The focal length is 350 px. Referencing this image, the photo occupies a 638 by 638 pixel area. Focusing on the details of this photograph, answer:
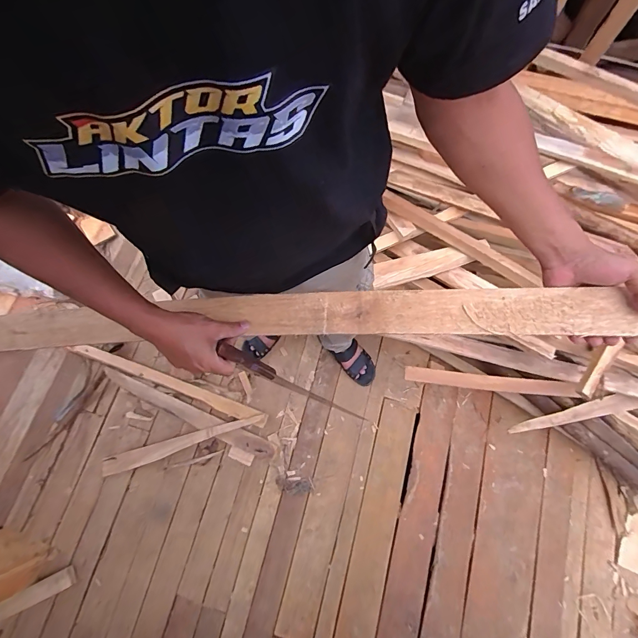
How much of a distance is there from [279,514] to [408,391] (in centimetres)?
59.9

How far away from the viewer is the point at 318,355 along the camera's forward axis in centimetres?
130.9

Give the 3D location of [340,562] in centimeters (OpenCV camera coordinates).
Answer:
(6.7, 76.9, 110.9)

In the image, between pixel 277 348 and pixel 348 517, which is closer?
pixel 348 517

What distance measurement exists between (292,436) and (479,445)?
0.65 meters

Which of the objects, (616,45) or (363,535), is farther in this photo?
(616,45)

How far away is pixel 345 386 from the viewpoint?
1.28 m

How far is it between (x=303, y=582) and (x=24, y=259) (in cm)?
116.8

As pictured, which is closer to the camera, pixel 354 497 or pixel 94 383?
pixel 354 497

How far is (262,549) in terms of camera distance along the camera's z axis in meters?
1.13

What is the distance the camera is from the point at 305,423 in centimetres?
123.8

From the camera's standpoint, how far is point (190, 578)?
110.6 centimetres

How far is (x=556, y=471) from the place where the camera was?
3.883ft

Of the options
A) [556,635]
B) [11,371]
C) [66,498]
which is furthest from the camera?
[11,371]

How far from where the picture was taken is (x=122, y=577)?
110.8 centimetres

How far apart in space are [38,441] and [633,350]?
1978mm

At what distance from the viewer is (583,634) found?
104.7cm

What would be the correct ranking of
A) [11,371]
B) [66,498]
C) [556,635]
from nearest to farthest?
[556,635]
[66,498]
[11,371]

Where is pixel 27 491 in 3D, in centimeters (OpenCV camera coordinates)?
(-99.4, 58.8, 119.9)

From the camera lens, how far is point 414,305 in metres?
0.47

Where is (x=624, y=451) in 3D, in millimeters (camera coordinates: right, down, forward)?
(956, 415, 1099)

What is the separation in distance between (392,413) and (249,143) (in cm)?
115.5

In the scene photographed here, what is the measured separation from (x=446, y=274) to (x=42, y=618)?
1.66m
